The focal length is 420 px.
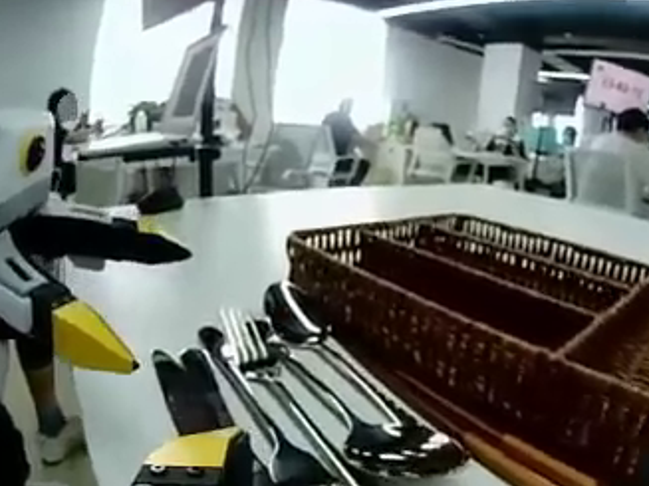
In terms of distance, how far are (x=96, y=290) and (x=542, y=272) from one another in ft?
1.362

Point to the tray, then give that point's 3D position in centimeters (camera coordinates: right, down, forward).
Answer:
(576, 383), at (11.1, 6.5, 15.8)

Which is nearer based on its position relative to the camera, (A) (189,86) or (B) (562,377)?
(B) (562,377)

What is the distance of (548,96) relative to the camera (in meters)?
4.557

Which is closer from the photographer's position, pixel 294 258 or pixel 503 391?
pixel 503 391

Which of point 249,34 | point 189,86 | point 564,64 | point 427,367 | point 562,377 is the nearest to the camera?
point 562,377

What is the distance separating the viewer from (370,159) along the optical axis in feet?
12.983

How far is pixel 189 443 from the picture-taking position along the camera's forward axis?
4.17 inches

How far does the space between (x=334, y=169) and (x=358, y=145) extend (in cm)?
36.6

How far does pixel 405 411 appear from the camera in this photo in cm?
21.7

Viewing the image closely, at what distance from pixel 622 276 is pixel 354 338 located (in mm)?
275

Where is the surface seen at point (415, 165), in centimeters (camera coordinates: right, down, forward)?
(77.5, -67.7, 354.8)

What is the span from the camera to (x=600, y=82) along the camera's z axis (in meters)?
2.139

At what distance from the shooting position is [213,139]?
964 mm

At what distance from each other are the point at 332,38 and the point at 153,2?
369.2cm

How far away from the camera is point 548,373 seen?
170 mm

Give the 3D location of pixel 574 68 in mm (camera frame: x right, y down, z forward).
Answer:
(2952, -2252, 4224)

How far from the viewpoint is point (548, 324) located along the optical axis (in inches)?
9.94
